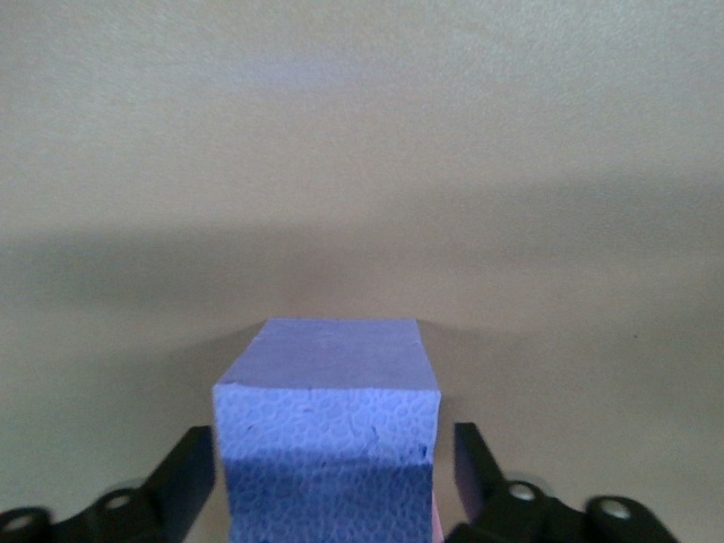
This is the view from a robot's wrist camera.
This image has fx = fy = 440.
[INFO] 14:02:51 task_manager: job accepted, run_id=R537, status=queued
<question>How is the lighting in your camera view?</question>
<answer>Soft and rather dim, with blurry shadows</answer>
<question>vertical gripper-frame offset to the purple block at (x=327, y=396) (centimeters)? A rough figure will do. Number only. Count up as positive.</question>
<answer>3</answer>
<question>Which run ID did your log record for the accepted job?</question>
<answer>R537</answer>
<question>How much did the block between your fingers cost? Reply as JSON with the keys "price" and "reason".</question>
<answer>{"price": null, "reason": "I can't tell what the block cost from a photo."}</answer>
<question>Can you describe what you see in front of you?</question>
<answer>A blue-violet foam-like block sits between my two black gripper fingers, with a sliver of something pink at its lower right edge. Behind it is a plain beige-grey surface with nothing else obvious on it.</answer>
